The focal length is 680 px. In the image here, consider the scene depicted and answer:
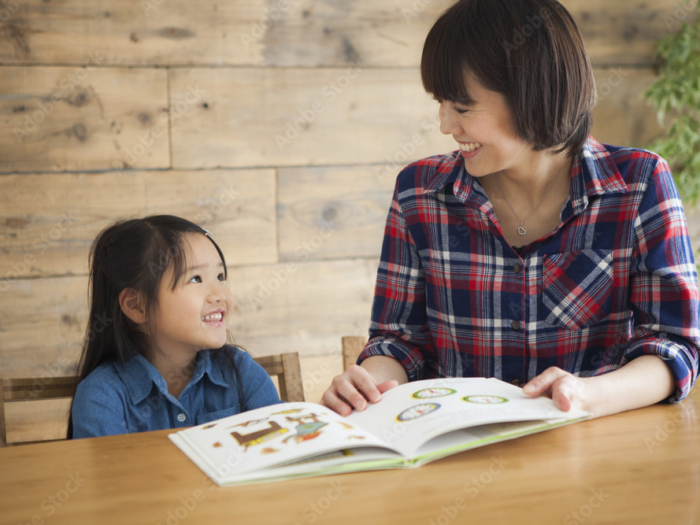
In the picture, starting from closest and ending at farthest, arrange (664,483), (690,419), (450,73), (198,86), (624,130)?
(664,483) < (690,419) < (450,73) < (198,86) < (624,130)

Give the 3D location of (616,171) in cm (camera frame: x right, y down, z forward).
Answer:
(43, -15, 109)

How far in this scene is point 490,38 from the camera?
1.06 m

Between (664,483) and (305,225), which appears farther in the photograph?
(305,225)

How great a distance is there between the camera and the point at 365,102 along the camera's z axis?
7.26 ft

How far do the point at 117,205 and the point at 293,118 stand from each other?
592 millimetres

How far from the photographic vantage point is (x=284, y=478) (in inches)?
26.9

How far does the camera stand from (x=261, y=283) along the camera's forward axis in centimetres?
216

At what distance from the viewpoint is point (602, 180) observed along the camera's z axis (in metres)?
1.09

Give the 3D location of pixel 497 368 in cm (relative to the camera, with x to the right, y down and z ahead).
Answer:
(25, 18, 118)

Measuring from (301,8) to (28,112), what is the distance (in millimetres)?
854

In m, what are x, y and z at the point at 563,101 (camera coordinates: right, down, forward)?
(0.34, -0.26, 1.09)

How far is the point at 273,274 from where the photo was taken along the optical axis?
7.12 feet

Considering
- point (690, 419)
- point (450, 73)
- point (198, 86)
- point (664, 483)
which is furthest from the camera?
point (198, 86)

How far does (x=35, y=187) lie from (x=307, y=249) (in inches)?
31.8

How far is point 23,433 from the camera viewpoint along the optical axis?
198 centimetres

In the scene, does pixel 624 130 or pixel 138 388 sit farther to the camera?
pixel 624 130

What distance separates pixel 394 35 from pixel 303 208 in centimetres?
64

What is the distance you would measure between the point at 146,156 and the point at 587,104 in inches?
53.2

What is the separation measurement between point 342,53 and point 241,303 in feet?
2.80

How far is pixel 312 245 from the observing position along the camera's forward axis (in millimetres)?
2201

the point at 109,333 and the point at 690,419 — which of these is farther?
the point at 109,333

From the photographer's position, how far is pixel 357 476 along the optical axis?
27.2 inches
